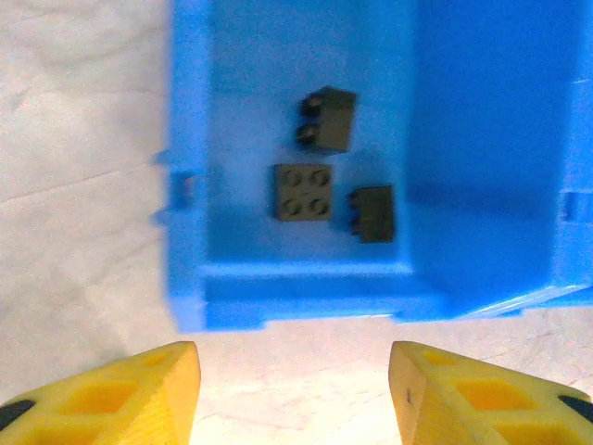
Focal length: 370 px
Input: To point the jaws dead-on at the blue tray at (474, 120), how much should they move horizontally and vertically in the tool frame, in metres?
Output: Move 0.088 m to the right and 0.041 m up.
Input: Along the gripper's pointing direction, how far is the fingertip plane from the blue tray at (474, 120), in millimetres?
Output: About 109 mm, forward only.
